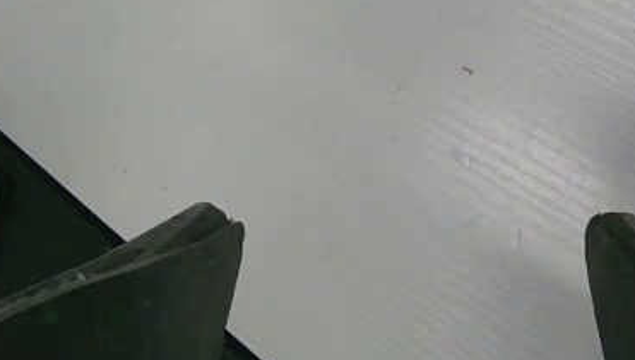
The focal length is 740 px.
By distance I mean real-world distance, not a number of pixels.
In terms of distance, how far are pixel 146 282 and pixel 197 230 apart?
0.024 m

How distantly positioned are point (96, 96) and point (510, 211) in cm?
22.4

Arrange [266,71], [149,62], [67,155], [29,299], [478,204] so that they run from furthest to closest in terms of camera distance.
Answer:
[67,155]
[149,62]
[266,71]
[478,204]
[29,299]

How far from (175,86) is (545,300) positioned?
0.188 m

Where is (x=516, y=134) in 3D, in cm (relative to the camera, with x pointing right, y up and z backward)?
(6.4, 1.4, -22.9)

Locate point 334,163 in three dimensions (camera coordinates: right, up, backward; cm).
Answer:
(0.7, 0.6, -28.0)

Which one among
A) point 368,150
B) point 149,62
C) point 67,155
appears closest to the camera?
point 368,150

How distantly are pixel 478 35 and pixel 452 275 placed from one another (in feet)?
0.266

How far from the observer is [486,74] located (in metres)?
0.234

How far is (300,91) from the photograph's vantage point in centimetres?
28.7

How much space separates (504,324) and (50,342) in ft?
0.590

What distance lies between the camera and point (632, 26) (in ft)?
0.661

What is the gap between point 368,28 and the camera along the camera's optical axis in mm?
263

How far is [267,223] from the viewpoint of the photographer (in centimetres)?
30.5

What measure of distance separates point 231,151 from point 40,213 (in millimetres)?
146

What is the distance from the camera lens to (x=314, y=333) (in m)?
0.293

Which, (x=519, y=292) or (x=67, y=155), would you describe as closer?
(x=519, y=292)

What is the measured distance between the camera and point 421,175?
0.254 metres

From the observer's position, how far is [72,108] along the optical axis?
0.387 metres

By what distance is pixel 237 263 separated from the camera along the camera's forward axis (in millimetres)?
158

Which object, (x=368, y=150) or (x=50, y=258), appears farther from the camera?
(x=50, y=258)

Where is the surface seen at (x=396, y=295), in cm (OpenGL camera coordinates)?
(2.9, -4.1, -26.6)
